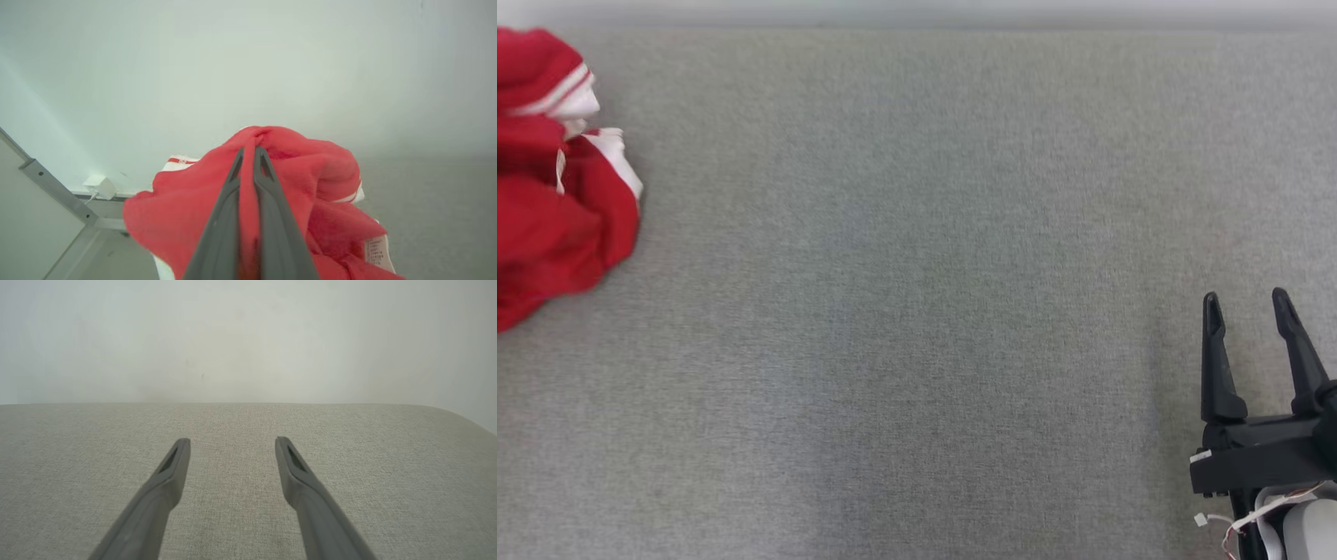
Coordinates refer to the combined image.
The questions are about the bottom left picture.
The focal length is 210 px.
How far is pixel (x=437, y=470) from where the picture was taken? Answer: 8.8 inches.
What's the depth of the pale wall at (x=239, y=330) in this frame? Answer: 19.0 inches.
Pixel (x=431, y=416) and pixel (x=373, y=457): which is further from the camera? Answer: Pixel (x=431, y=416).
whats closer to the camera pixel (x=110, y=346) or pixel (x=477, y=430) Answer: Pixel (x=477, y=430).
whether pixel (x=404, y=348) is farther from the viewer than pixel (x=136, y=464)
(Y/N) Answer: Y.
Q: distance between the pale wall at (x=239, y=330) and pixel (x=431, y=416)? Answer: 15.4 inches.
